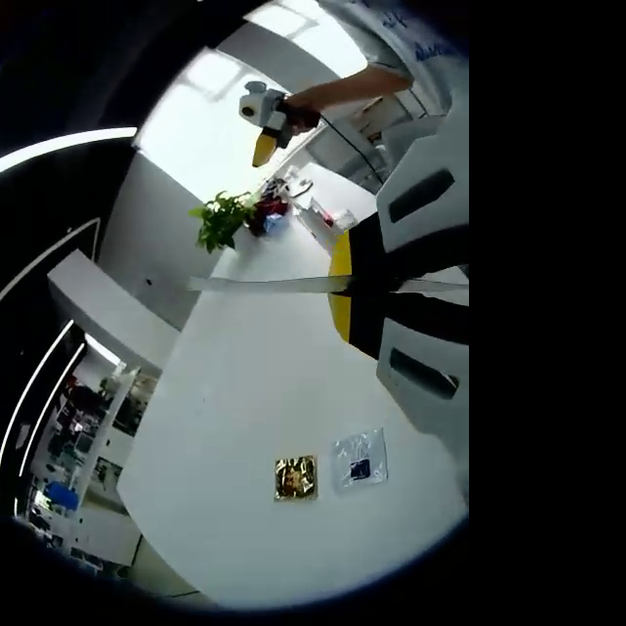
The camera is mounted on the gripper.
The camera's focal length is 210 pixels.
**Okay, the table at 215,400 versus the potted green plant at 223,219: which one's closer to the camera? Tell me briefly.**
Pretty sure it's the table.

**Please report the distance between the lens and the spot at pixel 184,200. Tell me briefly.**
Close to 2.39 m.

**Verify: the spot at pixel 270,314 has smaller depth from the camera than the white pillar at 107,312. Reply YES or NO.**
YES

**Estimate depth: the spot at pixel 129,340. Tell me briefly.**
Somewhere near 2.37 m.

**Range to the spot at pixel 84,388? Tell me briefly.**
2.66 m.

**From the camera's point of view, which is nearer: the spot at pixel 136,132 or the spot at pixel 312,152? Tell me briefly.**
the spot at pixel 312,152

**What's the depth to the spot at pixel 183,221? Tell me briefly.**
Around 2.55 m.

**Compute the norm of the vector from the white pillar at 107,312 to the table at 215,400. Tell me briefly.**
Somewhere around 2.54 m.

